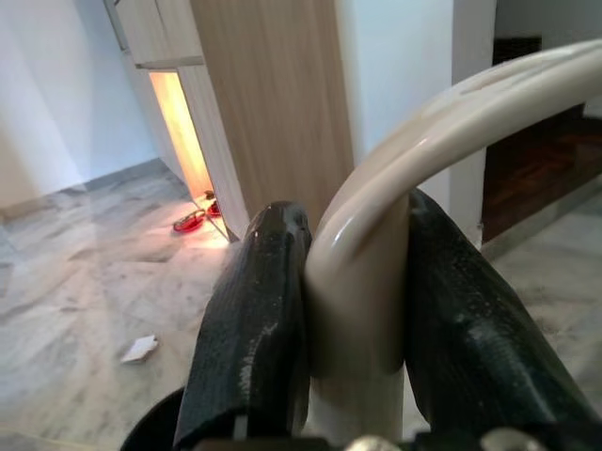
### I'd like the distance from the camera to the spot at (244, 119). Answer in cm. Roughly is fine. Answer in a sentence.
The camera is 114 centimetres from the spot at (244, 119).

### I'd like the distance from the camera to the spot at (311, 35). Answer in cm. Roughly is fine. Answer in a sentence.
The camera is 115 centimetres from the spot at (311, 35).

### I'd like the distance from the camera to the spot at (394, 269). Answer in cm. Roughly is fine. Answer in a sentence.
The camera is 7 centimetres from the spot at (394, 269).

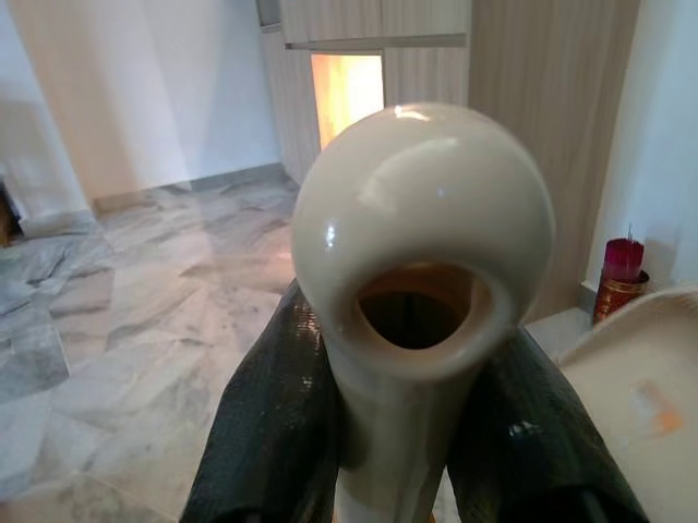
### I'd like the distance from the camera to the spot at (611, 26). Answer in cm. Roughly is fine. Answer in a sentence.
The camera is 96 centimetres from the spot at (611, 26).

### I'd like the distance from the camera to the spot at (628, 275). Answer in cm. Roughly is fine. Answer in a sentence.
The camera is 103 centimetres from the spot at (628, 275).

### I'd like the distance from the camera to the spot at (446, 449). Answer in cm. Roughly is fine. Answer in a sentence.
The camera is 7 centimetres from the spot at (446, 449).

